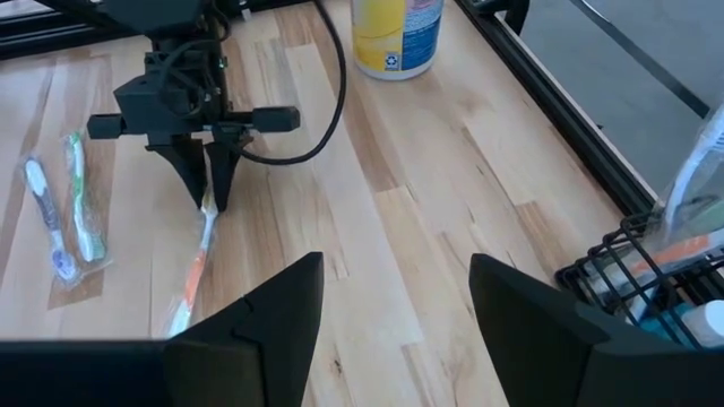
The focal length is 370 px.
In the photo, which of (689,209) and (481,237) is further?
(481,237)

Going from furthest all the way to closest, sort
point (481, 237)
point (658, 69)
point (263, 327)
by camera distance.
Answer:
point (658, 69)
point (481, 237)
point (263, 327)

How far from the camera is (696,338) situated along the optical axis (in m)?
0.213

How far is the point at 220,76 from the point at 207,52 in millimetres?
25

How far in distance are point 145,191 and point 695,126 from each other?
199.3cm

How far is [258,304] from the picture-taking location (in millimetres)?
73

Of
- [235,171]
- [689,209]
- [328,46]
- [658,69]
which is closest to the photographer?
[689,209]

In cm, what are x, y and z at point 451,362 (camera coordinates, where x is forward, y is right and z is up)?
(28.8, 7.1, -12.4)

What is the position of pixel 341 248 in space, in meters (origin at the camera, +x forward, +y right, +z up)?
(0.343, -0.019, -0.041)

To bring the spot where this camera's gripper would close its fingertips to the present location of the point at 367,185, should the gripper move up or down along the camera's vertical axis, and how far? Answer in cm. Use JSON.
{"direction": "up", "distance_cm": 3.8}

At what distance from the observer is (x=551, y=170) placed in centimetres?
38.2

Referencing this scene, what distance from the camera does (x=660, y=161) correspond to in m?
1.425

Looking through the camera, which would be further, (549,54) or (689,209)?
(549,54)

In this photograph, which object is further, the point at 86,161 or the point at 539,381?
the point at 86,161

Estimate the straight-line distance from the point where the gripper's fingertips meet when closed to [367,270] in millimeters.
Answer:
225

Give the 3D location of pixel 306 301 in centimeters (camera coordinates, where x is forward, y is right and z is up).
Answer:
(8.5, -1.3, -2.2)

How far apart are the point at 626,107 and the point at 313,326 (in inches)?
76.25

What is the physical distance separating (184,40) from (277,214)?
6.64 inches

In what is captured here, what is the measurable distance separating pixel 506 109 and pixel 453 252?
0.659 feet

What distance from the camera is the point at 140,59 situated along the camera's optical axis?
0.501 metres

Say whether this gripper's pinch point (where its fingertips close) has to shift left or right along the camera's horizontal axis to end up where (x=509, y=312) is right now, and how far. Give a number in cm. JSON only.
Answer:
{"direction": "right", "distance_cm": 2.2}

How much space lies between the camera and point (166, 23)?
25.1 centimetres

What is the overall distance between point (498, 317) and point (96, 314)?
1.165 ft

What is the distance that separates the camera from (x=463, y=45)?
1.620 ft

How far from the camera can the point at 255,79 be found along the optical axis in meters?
0.471

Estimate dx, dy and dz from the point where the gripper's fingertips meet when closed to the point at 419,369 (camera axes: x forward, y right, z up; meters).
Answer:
(0.177, 0.034, -0.110)

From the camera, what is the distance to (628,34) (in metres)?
1.846
